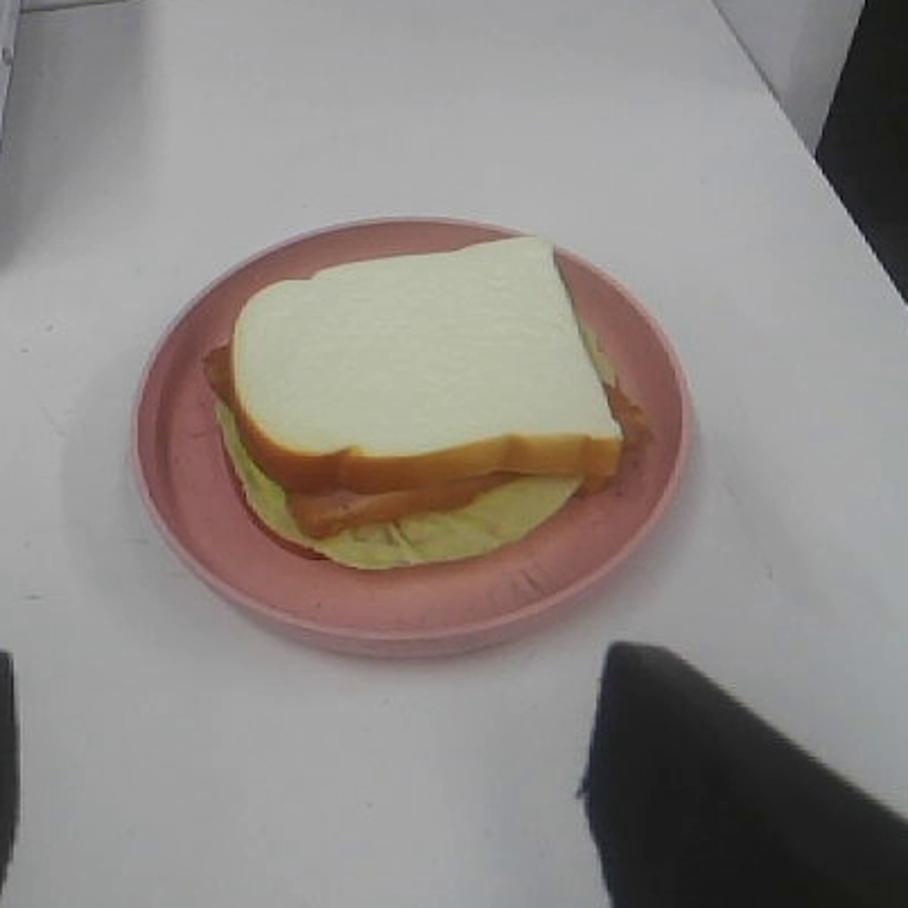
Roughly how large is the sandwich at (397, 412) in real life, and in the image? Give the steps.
Physical span: about 13.9 cm
Edge pixels: (229, 454), (603, 361)
Span in pixels = sqrt((603 - 229)^2 + (454 - 361)^2) = 385 px
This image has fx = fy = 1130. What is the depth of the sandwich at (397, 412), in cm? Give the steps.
Distance = focal length * physical span / span in pixels = 1130 * 13.9 / 385 = 40.8 cm
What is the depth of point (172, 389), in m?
0.453
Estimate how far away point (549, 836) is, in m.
0.348
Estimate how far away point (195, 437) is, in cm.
44.7
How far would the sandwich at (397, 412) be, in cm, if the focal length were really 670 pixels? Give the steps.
Distance = focal length * physical span / span in pixels = 670 * 13.9 / 385 = 24.2 cm
